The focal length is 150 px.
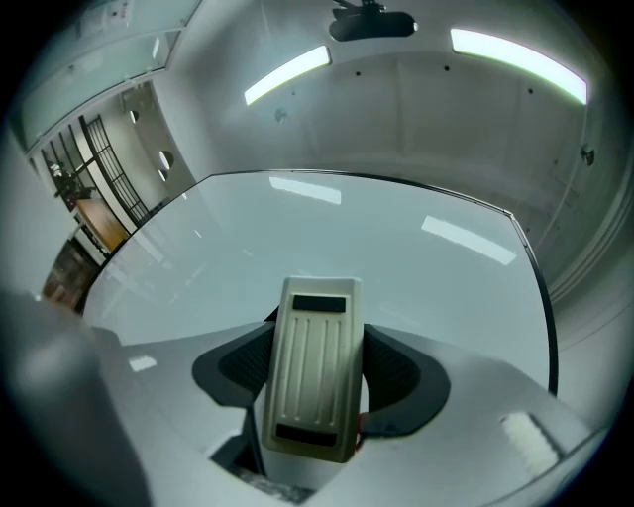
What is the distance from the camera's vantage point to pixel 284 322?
8.4cm

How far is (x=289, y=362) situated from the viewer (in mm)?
72

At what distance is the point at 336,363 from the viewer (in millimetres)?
69

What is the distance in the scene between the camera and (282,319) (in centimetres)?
8.5

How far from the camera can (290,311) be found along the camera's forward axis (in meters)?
0.087

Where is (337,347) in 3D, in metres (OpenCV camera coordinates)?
(0.010, 0.051, 0.072)

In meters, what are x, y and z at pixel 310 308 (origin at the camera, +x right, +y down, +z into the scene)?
(-0.005, 0.034, 0.088)

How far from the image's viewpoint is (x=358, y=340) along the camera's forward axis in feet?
0.249

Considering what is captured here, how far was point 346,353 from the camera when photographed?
0.071m

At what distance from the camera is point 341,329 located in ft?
0.255

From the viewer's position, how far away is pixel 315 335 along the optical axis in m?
0.078

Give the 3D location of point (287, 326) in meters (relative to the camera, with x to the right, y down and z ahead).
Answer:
(-0.019, 0.044, 0.083)
